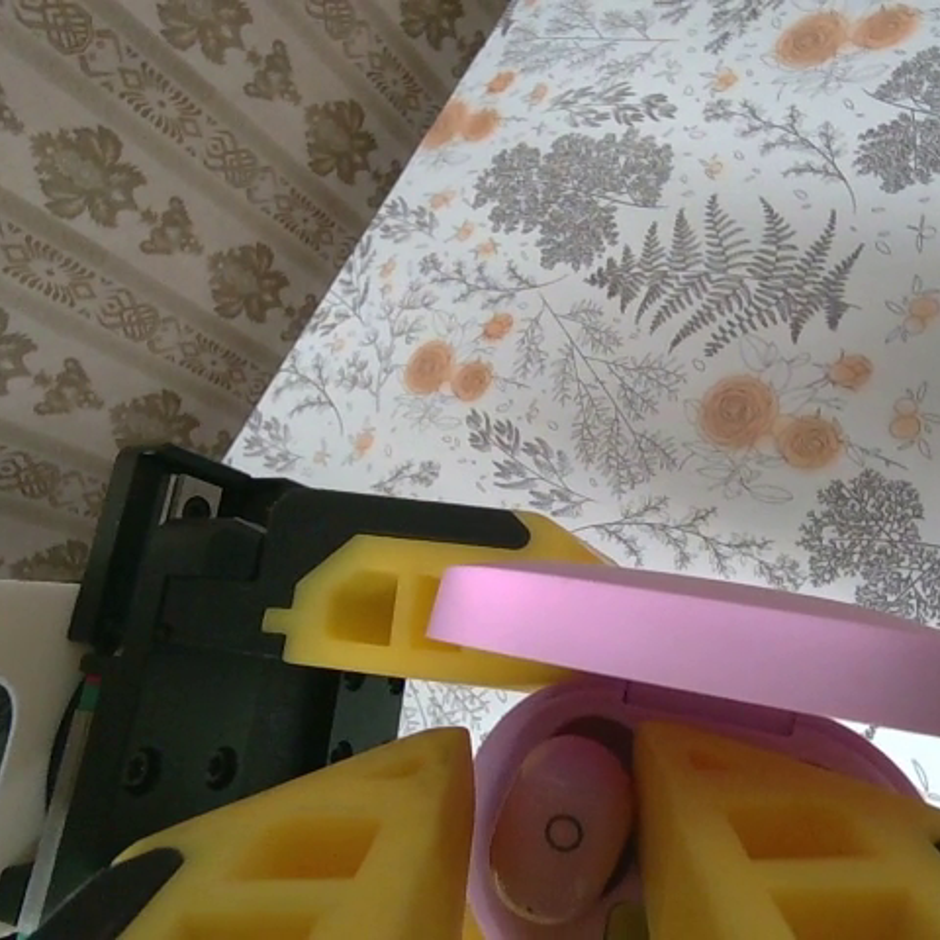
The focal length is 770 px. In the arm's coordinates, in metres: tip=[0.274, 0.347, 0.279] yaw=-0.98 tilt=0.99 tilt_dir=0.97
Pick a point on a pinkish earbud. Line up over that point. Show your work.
Pinkish earbud: pixel (572, 831)
Where the gripper would land: (555, 760)
Gap right in the image ≈ 0.006 m
Gap up in the image ≈ -0.009 m
Image right, in the arm's axes = (cos(yaw), sin(yaw)) = (cos(-0.98), sin(-0.98)) = (0.557, -0.830)
Image up, in the arm's axes = (-sin(yaw), cos(yaw)) = (0.830, 0.557)
Move = gap right * image right + gap up * image up = 0.006 * (0.557, -0.830) + (-0.009) * (0.830, 0.557) = (-0.004, -0.010) m
Target = tip + move = (0.274, 0.347) + (-0.004, -0.010) = (0.270, 0.337) m
Length of the move = sqrt((-0.004)^2 + (-0.010)^2) = 0.011 m
Already lined up (within 0.02 m)? 0.011 < 0.02, so yes
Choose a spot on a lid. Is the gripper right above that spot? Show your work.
Lid: pixel (717, 639)
Where the gripper would land: (555, 760)
Gap right in the image ≈ 0.029 m
Gap up in the image ≈ 0.006 m
Image right, in the arm's axes = (cos(yaw), sin(yaw)) = (cos(-0.98), sin(-0.98)) = (0.557, -0.830)
Image up, in the arm's axes = (-sin(yaw), cos(yaw)) = (0.830, 0.557)
Move = gap right * image right + gap up * image up = 0.029 * (0.557, -0.830) + 0.006 * (0.830, 0.557) = (0.021, -0.021) m
Target = tip + move = (0.274, 0.347) + (0.021, -0.021) = (0.295, 0.326) m
Length of the move = sqrt(0.021^2 + (-0.021)^2) = 0.030 m
Lined up (within 0.02 m)? 0.030 >= 0.02, so no
